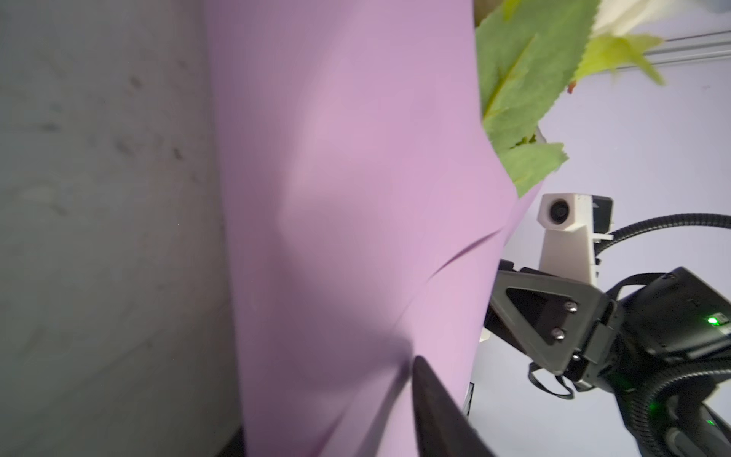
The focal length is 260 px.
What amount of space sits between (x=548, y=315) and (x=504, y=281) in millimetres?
49

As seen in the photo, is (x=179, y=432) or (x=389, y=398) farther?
(x=389, y=398)

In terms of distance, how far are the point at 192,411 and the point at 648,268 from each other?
73.9 cm

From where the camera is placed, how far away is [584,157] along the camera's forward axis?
21.57 inches

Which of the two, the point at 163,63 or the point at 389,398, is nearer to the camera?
the point at 163,63

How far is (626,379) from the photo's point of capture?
229 millimetres

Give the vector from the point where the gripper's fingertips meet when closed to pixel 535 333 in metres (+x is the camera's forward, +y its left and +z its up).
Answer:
(0.094, -0.130, -0.023)

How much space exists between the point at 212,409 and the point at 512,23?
0.425 feet

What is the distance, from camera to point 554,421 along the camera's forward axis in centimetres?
58.2

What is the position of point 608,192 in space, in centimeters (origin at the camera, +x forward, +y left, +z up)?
(52.8, -51.3, 6.3)

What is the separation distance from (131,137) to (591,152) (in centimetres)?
73.9

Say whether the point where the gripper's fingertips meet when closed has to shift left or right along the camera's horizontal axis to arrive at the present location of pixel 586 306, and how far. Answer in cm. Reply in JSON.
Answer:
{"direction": "right", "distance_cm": 16.6}

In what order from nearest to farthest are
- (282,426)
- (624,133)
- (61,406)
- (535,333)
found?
(61,406) < (282,426) < (535,333) < (624,133)

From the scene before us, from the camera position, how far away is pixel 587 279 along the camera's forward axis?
21.7 centimetres

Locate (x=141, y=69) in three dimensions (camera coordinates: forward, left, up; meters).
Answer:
(0.049, 0.041, 0.027)

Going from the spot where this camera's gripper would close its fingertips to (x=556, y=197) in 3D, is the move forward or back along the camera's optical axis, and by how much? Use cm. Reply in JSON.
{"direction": "forward", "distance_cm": 14.2}

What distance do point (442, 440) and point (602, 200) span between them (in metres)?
0.255

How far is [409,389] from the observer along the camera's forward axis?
0.102m

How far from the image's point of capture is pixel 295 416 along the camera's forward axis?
0.240 ft

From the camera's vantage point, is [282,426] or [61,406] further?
[282,426]

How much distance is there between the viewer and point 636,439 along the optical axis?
0.710ft

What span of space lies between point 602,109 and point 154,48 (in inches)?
29.74

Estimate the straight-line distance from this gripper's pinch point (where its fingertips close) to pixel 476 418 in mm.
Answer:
779

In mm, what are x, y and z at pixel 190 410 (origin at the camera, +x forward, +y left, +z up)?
(70, 46, -47)

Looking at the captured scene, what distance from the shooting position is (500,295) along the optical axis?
187 millimetres

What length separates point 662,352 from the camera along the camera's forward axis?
21.2 cm

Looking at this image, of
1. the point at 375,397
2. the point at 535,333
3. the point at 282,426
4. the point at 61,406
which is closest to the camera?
the point at 61,406
